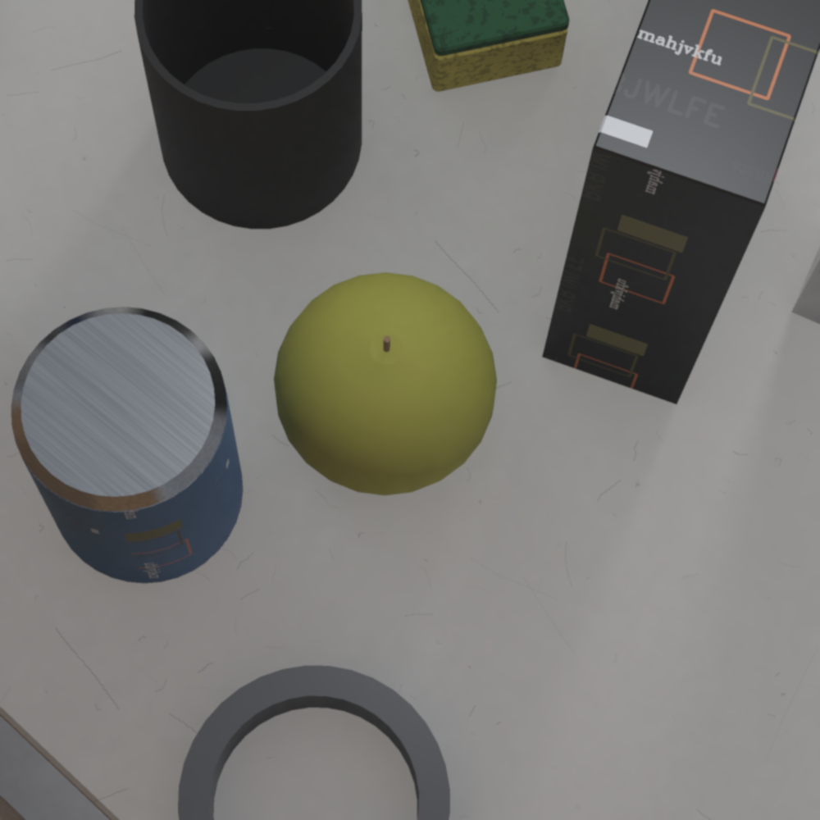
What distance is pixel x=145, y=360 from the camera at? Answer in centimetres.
Somewhere near 72.0 cm.

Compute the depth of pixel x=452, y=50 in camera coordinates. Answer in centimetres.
Its depth is about 84.3 cm.

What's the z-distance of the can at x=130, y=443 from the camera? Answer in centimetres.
The can at x=130, y=443 sits about 71.0 cm away.

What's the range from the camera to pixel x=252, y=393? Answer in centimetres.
83.3 cm or so.

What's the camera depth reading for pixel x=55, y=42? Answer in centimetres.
About 88.0 cm.

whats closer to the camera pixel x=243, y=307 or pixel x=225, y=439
The nearer one is pixel x=225, y=439.

